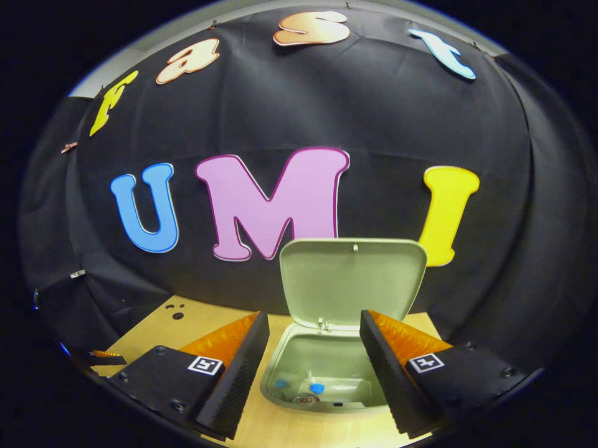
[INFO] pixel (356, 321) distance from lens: 10.9 inches.
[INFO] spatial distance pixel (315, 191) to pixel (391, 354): 14.4 inches.
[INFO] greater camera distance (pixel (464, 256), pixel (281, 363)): Pixel (464, 256).
